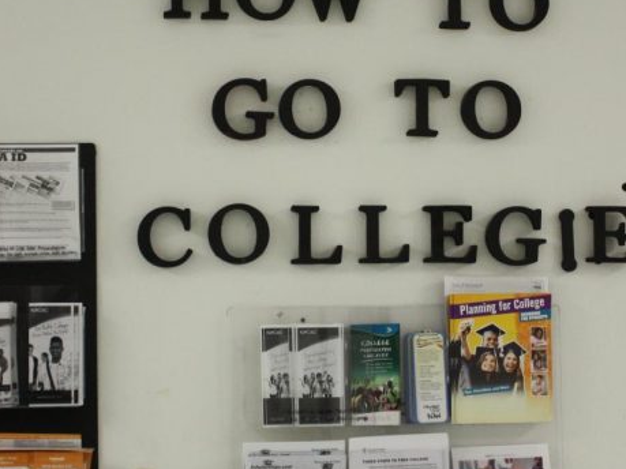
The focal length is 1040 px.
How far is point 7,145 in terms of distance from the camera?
218cm

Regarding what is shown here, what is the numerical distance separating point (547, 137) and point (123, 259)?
0.95 m

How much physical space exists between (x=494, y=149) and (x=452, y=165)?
0.33 feet

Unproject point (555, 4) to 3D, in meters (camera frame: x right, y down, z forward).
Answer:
(0.54, -0.51, 2.26)

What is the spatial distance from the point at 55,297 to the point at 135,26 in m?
0.60

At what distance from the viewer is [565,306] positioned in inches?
88.2

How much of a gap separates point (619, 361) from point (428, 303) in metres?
0.44

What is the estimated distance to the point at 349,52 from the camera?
7.33 feet

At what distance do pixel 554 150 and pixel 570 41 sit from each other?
9.7 inches

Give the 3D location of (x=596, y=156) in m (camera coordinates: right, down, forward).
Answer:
(0.62, -0.17, 2.25)

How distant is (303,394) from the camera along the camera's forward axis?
217cm

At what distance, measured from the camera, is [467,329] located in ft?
7.15

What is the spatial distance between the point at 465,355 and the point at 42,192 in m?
0.94

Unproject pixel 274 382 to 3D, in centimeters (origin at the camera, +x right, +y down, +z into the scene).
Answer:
(-8, 30, 217)

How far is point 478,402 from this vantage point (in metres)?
2.18

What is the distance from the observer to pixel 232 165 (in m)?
2.22

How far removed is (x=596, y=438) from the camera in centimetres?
224

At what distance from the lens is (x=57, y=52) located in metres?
2.21
